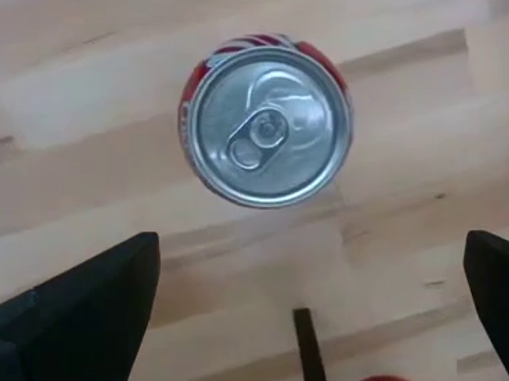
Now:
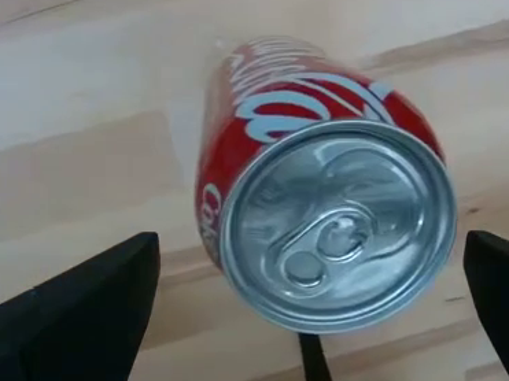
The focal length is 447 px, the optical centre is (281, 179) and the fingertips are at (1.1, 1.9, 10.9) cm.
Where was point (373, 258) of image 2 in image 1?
[295, 152]
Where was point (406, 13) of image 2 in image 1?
[358, 30]
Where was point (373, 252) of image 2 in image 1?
[294, 147]
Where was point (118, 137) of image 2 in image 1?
[139, 135]
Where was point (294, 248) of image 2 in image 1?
[236, 138]
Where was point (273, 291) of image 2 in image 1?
[226, 172]
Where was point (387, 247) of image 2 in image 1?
[303, 144]
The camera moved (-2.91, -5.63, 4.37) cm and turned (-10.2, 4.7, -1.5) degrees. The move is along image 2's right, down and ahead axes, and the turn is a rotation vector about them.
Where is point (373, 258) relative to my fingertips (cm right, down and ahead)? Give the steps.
Match in image 1: (295, 152)
Lens distortion: small
Corrected for the turn = (295, 152) rotated by (10.2, -4.7, 1.5) degrees = (260, 70)
Shift in y = 70 − 258 = -188 px
Pixels from centre = 70 − 179 = -109 px
Depth = (focal length × move down − pixels from centre × move ahead) ÷ shift = (447 × (-5.63) − (-109) × 4.37) ÷ (-188) = (-2516.61 − (-476.33)) ÷ (-188) = -2040.28 ÷ (-188) = 10.9 cm
Right of the camera = (x − centre x) × depth ÷ focal length = (373 − 281) × 10.9 ÷ 447 = 2.2 cm
Down from the camera = (y − centre y) × depth ÷ focal length = (258 − 179) × 10.9 ÷ 447 = 1.9 cm
Offset = (right, down, depth) − fingertips = (2.2, 1.9, 10.9) − (1.1, 1.9, 10.9) = (1.1, 0.0, 0.0) cm
If I closed now, would that point be between the fingertips? yes
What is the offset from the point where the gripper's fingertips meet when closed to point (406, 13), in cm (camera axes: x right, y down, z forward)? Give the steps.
Match in image 1: (358, 30)
Lens distortion: small
Corrected for the turn = (358, 30) rotated by (10.2, -4.7, 1.5) degrees = (330, -61)
Shift in x = 330 − 406 = -76 px
Pixels from centre = 330 − 281 = 49 px
Depth = (focal length × move right − pixels from centre × move ahead) ÷ shift = (447 × (-2.91) − 49 × 4.37) ÷ (-76) = (-1300.77 − 214.13) ÷ (-76) = -1514.9 ÷ (-76) = 19.9 cm
Right of the camera = (x − centre x) × depth ÷ focal length = (406 − 281) × 19.9 ÷ 447 = 5.6 cm
Down from the camera = (y − centre y) × depth ÷ focal length = (13 − 179) × 19.9 ÷ 447 = -7.4 cm
Offset = (right, down, depth) − fingertips = (5.6, -7.4, 19.9) − (1.1, 1.9, 10.9) = (4.5, -9.3, 9.0) cm
If I closed now, would that point be between the fingertips? no
